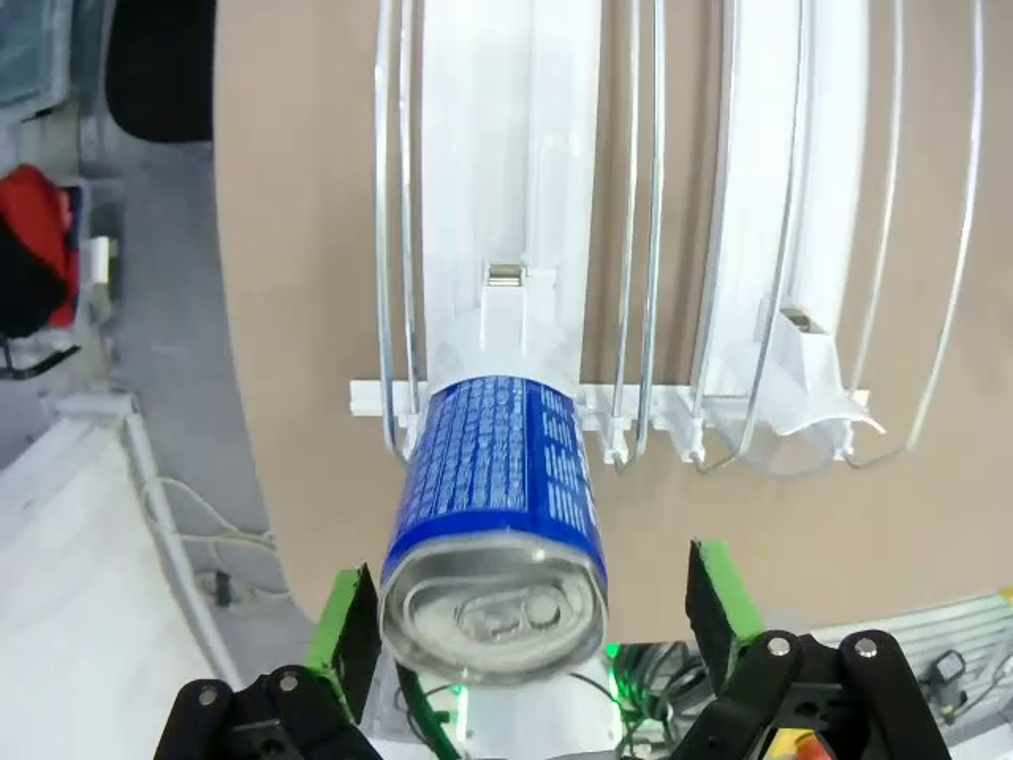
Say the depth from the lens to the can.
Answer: about 0.114 metres
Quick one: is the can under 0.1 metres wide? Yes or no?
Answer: yes
